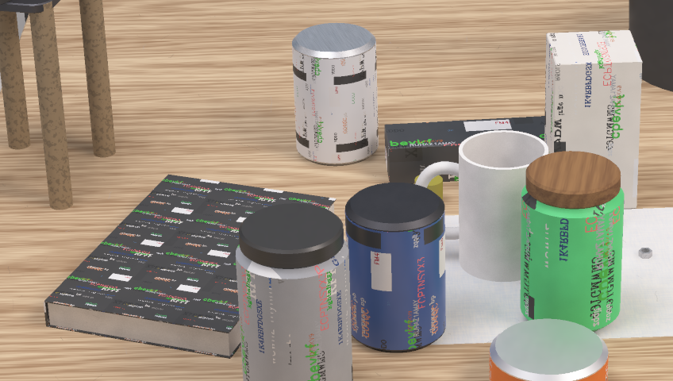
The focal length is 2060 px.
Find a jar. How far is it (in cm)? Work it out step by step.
Location: (571, 239)
Opposite edges: (568, 320), (574, 151)
Apparent size = √((574 − 568)² + (320 − 151)²) = 169 px
Real size ≈ 12.8 cm
Distance from the camera = focal length × real size / apparent size = 2060 × 12.8 / 169 = 156.0 cm
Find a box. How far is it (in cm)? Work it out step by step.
Location: (595, 99)
Opposite edges: (545, 118), (639, 119)
Apparent size = √((639 − 545)² + (119 − 118)²) = 94 px
Real size ≈ 8.1 cm
Distance from the camera = focal length × real size / apparent size = 2060 × 8.1 / 94 = 177.5 cm
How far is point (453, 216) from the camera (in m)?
1.738
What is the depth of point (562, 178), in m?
1.522
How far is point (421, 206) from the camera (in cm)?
151.8
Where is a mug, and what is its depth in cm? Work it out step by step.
Location: (490, 200)
Opposite edges: (460, 265), (489, 131)
Apparent size = √((489 − 460)² + (265 − 131)²) = 137 px
Real size ≈ 11.0 cm
Distance from the camera = focal length × real size / apparent size = 2060 × 11.0 / 137 = 165.4 cm
